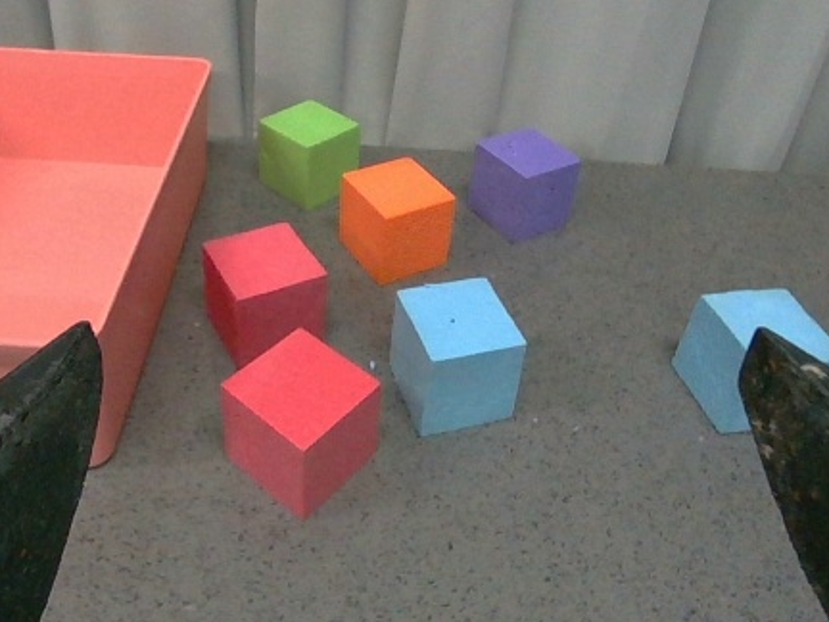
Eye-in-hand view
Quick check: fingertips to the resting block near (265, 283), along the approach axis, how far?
0.295 m
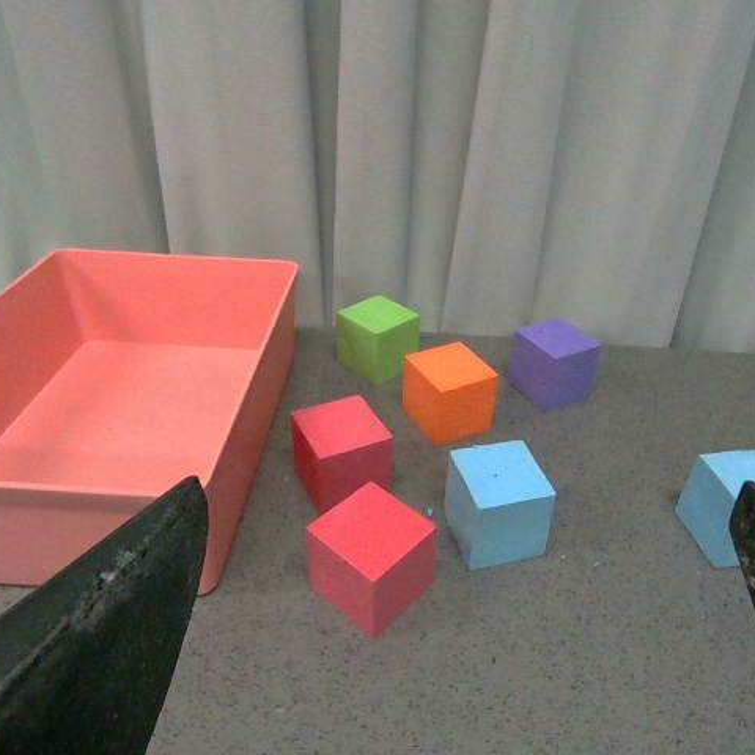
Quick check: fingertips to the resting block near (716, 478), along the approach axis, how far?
0.277 m
